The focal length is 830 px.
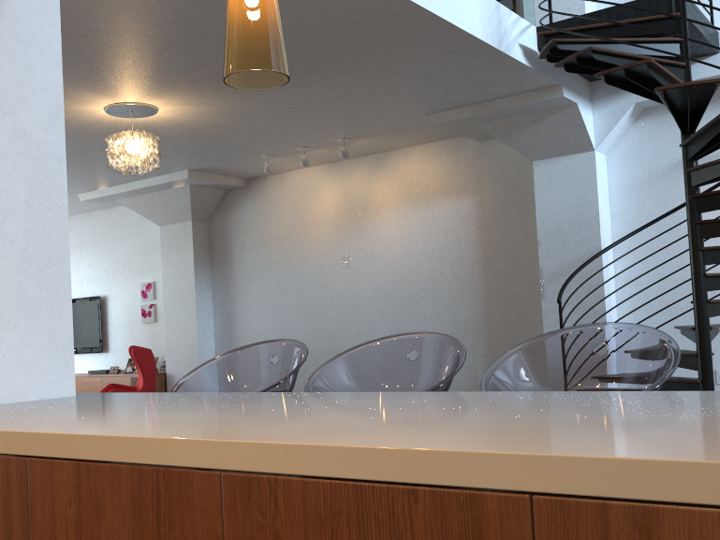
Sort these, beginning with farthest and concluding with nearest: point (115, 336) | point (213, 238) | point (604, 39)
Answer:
point (115, 336) → point (213, 238) → point (604, 39)

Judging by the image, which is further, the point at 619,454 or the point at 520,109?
the point at 520,109

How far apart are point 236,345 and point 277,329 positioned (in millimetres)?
712

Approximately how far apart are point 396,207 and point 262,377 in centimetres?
612

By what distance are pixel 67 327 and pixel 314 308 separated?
690 cm

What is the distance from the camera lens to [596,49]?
547 cm

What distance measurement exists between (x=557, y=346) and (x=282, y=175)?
7880mm

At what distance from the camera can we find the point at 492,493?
1105 mm

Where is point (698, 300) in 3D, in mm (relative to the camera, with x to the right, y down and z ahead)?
(2380, 218, 5859)

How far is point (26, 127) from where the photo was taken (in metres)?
2.80

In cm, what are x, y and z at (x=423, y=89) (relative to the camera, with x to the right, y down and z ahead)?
(52, -149, 691)

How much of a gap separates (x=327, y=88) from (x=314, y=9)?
1.64m

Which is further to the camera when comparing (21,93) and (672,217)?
(672,217)

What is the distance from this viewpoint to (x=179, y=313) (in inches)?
418

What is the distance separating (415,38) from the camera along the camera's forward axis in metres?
5.70

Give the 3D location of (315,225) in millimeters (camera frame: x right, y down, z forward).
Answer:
(-517, -526, 9761)

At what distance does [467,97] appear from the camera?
7.24 meters

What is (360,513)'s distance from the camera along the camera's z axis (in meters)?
1.23

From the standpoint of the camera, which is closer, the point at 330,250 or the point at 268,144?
the point at 268,144

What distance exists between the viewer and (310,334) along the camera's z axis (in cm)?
976

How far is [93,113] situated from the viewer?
705cm

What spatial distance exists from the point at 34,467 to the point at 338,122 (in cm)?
639

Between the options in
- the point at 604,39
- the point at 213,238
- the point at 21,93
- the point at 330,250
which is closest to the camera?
the point at 21,93
